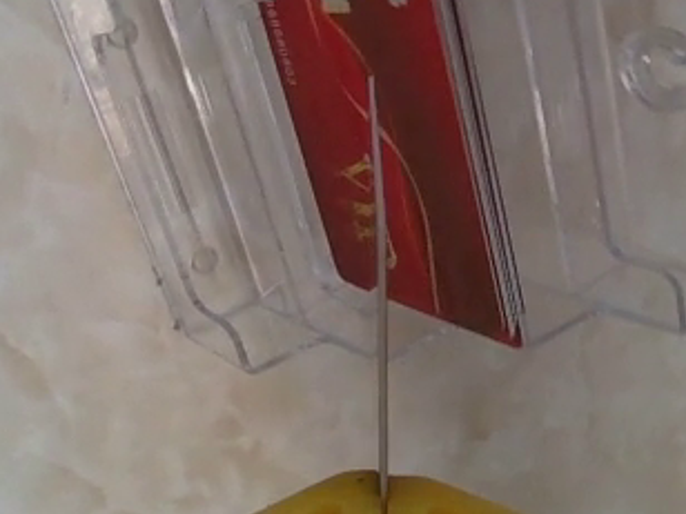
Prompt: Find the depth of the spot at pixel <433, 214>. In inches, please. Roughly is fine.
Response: Close to 7 in.

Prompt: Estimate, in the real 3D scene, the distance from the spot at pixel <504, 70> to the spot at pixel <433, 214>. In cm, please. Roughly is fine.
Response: About 10 cm, straight-line.

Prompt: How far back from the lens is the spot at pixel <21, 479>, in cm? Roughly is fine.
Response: Estimated at 22 cm.

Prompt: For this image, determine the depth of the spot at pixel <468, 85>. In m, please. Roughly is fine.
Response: 0.16 m.

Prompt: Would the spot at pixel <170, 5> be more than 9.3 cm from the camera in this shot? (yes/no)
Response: Yes

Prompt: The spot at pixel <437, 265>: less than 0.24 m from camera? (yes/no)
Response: Yes

